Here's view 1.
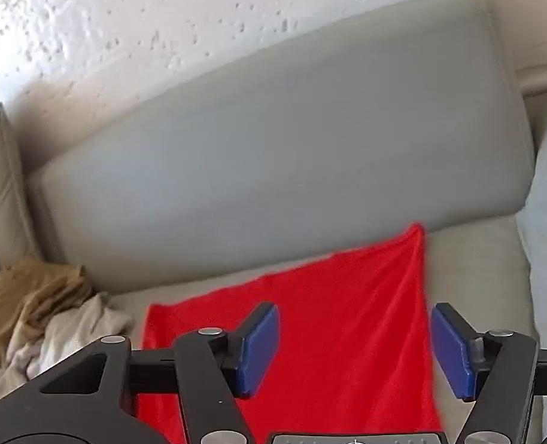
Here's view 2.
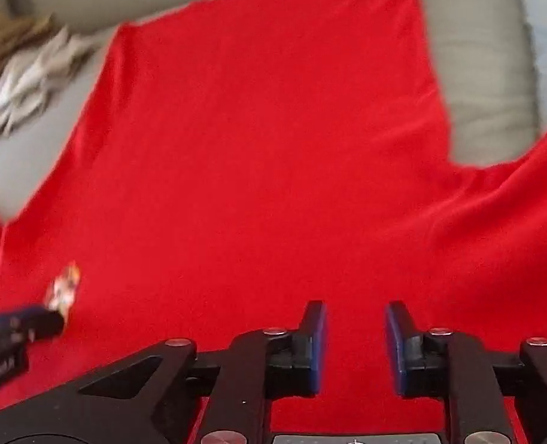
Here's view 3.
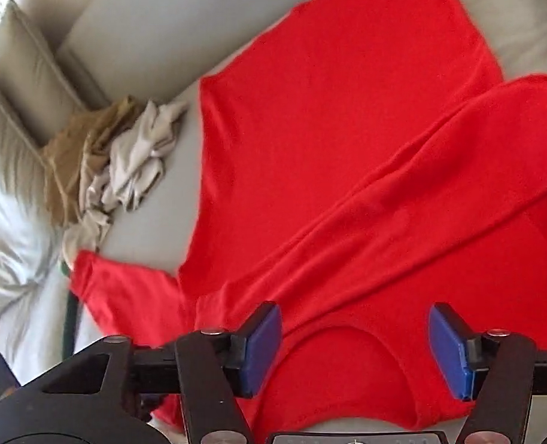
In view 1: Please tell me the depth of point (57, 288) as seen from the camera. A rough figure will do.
74 cm
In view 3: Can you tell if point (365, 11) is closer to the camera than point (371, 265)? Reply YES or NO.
NO
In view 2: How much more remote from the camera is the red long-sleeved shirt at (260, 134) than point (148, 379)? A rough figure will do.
23 cm
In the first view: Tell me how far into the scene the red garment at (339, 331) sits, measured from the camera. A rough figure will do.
44 cm
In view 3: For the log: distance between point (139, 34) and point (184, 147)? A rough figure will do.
30 cm
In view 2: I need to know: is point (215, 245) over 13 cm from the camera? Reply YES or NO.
YES
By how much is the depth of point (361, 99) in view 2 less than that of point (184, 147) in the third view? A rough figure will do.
35 cm
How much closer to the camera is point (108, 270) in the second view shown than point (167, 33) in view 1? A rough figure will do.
37 cm
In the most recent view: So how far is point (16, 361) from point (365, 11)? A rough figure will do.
116 cm
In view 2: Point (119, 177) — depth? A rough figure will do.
36 cm
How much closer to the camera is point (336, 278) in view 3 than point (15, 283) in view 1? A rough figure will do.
47 cm
